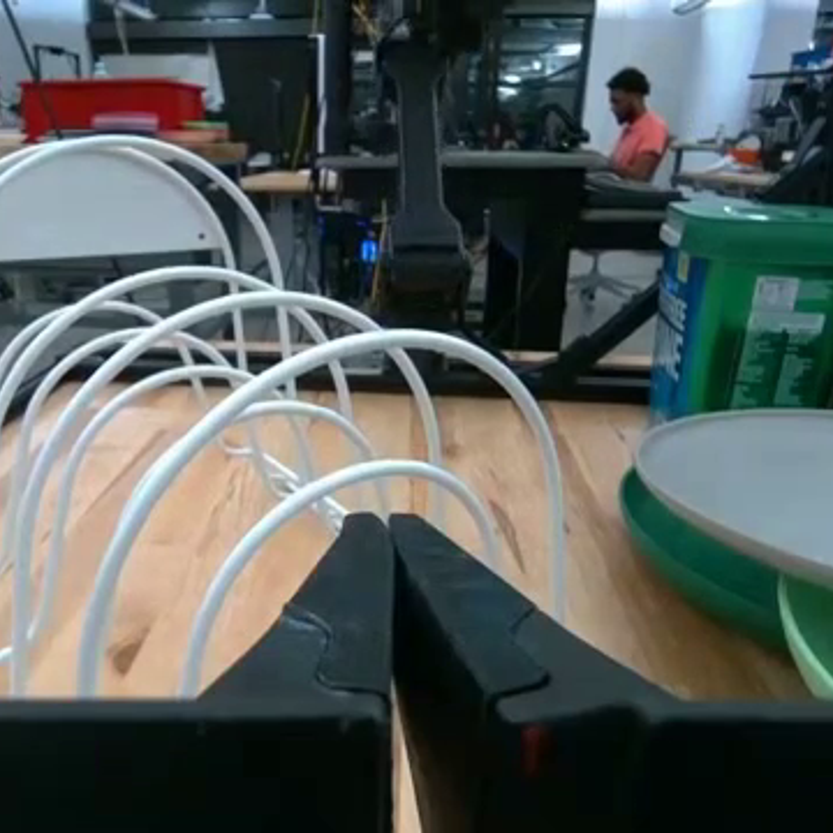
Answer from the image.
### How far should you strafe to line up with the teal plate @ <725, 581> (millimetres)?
right by 197mm

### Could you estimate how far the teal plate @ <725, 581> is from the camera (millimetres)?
386mm

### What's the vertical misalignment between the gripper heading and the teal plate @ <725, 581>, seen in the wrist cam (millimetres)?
down by 153mm

